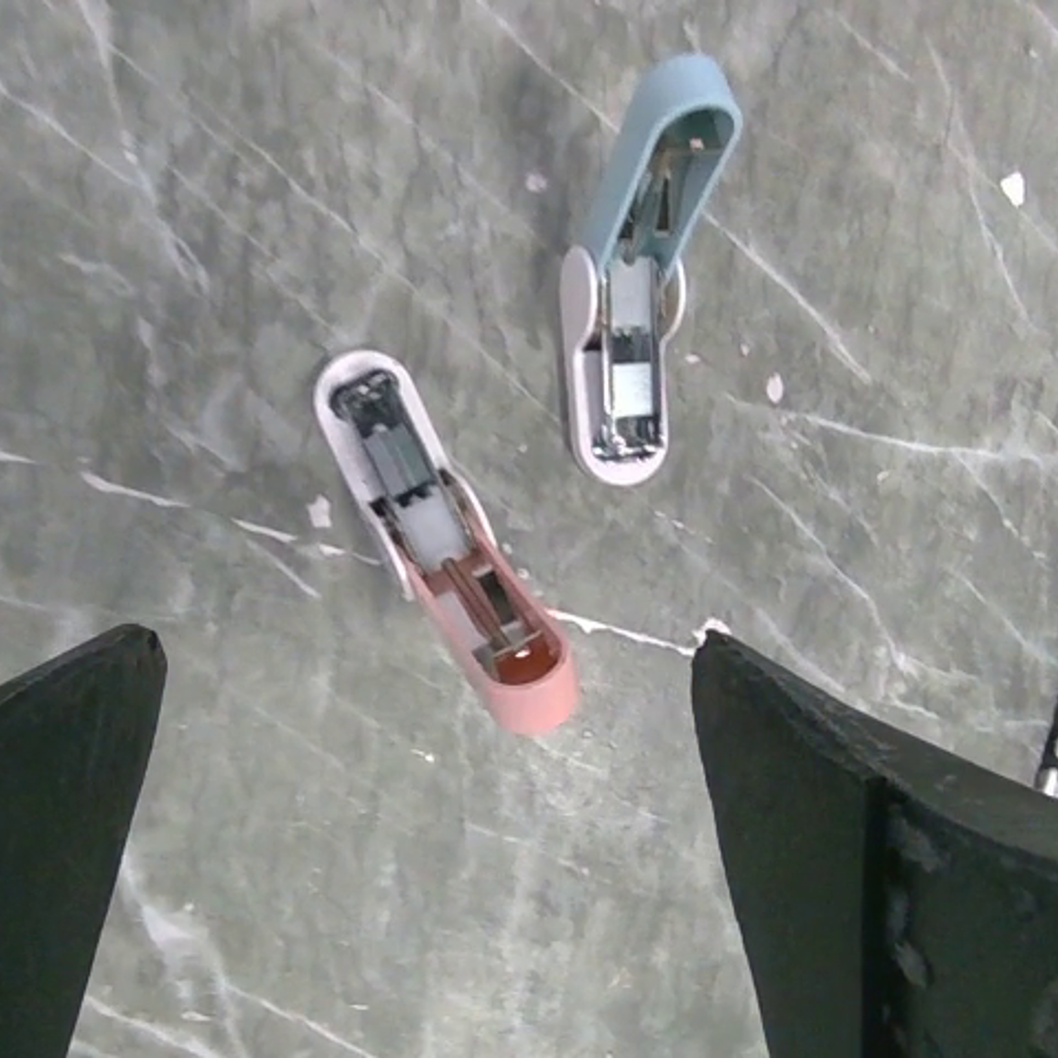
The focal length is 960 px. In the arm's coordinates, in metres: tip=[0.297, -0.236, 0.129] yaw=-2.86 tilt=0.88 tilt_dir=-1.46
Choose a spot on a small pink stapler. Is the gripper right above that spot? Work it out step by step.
Small pink stapler: at (419, 508)
Spot straight below the gripper: (355, 586)
Error right in the picture: about 0.016 m
Error up in the picture: about 0.022 m
Picture right, in the arm's axes = (cos(yaw), sin(yaw)) = (cos(-2.86), sin(-2.86)) = (-0.961, -0.278)
Picture up, in the arm's axes = (-sin(yaw), cos(yaw)) = (0.278, -0.961)
Move = error right * picture right + error up * picture up = 0.016 * (-0.961, -0.278) + 0.022 * (0.278, -0.961) = (-0.009, -0.026) m
Goal = tip + move = (0.297, -0.236) + (-0.009, -0.026) = (0.288, -0.262) m
Length of the move = sqrt((-0.009)^2 + (-0.026)^2) = 0.028 m
Lined up (within 0.02 m)? 0.028 >= 0.02, so no
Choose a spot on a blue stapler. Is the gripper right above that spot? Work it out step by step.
Blue stapler: at (622, 270)
Spot straight below the gripper: (355, 586)
Error right in the picture: about 0.069 m
Error up in the picture: about 0.087 m
Picture right, in the arm's axes = (cos(yaw), sin(yaw)) = (cos(-2.86), sin(-2.86)) = (-0.961, -0.278)
Picture up, in the arm's axes = (-sin(yaw), cos(yaw)) = (0.278, -0.961)
Move = error right * picture right + error up * picture up = 0.069 * (-0.961, -0.278) + 0.087 * (0.278, -0.961) = (-0.042, -0.103) m
Goal = tip + move = (0.297, -0.236) + (-0.042, -0.103) = (0.255, -0.339) m
Length of the move = sqrt((-0.042)^2 + (-0.103)^2) = 0.111 m
Lined up (within 0.02 m)? 0.111 >= 0.02, so no
